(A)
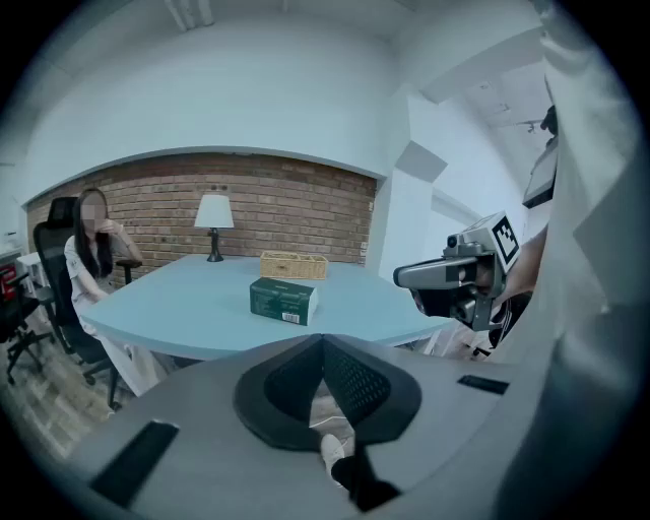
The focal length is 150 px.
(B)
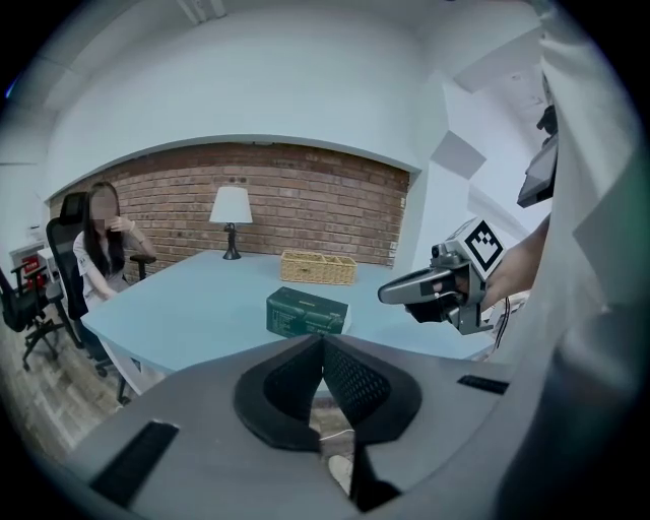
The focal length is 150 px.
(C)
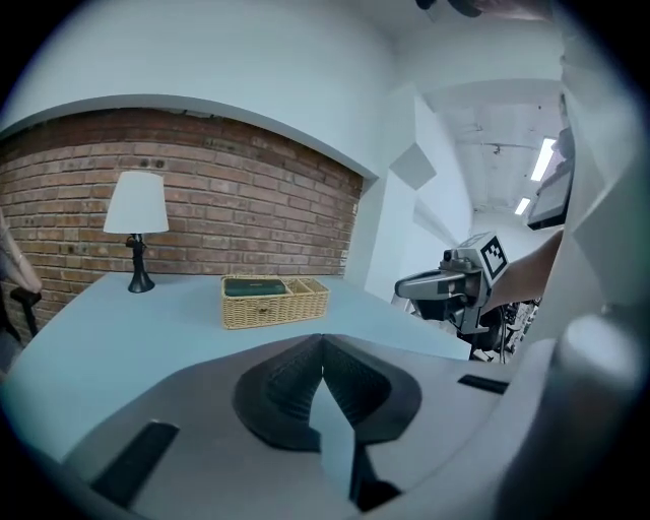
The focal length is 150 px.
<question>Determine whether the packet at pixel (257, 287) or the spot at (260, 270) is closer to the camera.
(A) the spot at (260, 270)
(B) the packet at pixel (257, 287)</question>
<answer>B</answer>
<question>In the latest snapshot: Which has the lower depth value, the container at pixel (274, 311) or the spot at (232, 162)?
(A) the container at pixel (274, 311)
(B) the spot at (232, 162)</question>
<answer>A</answer>
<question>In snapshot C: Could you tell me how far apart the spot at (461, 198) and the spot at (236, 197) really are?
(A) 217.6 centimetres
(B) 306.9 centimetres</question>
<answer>B</answer>
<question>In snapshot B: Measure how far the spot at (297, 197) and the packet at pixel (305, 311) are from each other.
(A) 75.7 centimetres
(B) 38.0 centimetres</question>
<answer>A</answer>
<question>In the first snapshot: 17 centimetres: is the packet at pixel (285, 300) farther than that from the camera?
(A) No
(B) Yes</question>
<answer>B</answer>
